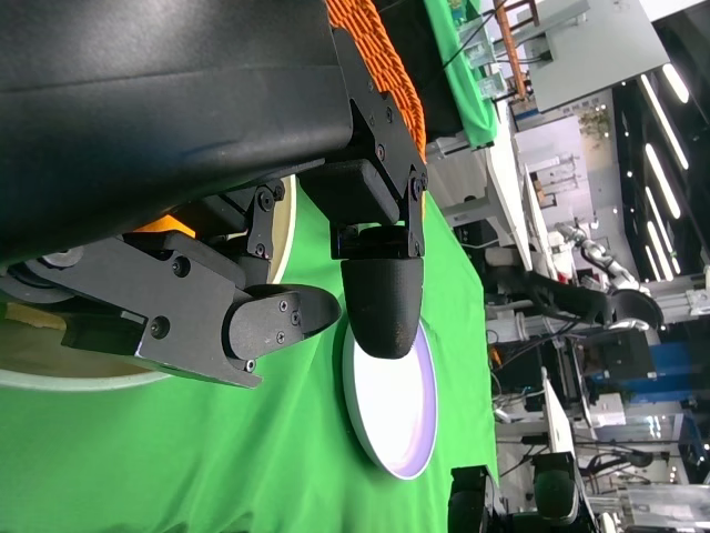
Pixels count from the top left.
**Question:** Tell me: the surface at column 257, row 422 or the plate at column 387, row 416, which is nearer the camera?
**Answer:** surface at column 257, row 422

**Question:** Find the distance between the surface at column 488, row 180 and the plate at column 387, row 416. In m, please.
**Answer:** 1.04

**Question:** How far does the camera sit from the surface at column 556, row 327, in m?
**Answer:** 2.77

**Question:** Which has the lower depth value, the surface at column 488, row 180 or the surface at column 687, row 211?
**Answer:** surface at column 488, row 180

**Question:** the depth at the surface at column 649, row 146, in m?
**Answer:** 5.24

